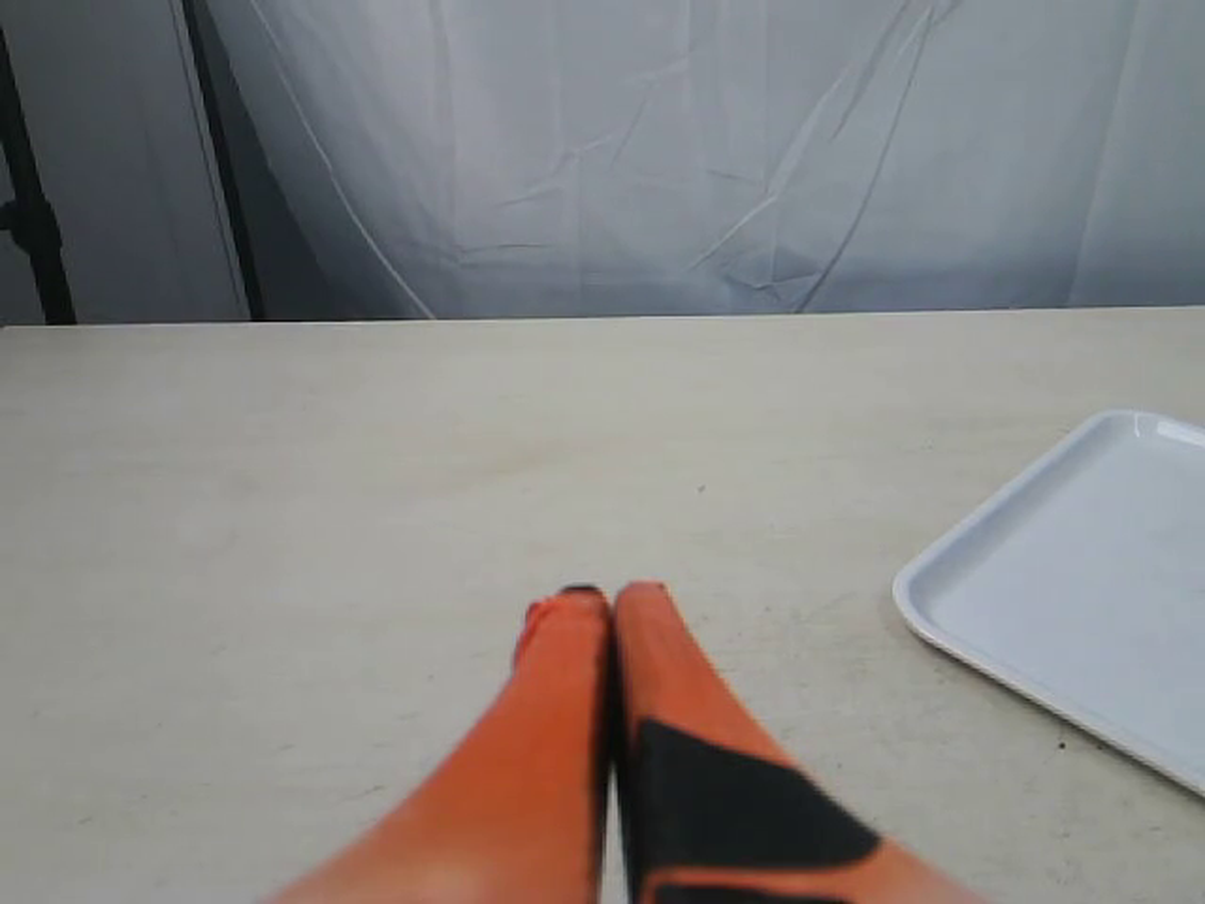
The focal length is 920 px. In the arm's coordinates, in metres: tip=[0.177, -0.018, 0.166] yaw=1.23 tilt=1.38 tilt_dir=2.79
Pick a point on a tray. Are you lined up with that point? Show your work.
Tray: at (1076, 582)
Spot straight below the gripper: below the picture
Gap right in the picture ≈ 0.229 m
Gap up in the picture ≈ 0.246 m
Picture right, in the arm's axes = (cos(yaw), sin(yaw)) = (cos(1.23), sin(1.23)) = (0.334, 0.942)
Picture up, in the arm's axes = (-sin(yaw), cos(yaw)) = (-0.942, 0.334)
Move = gap right × picture right + gap up × picture up = 0.229 × (0.334, 0.942) + 0.246 × (-0.942, 0.334) = (-0.155, 0.298) m
Target = tip + move = (0.177, -0.018) + (-0.155, 0.298) = (0.022, 0.280) m
Length of the move = √((-0.155)² + 0.298²) = 0.336 m
Lined up (within 0.02 m)? 0.336 ≥ 0.02, so no
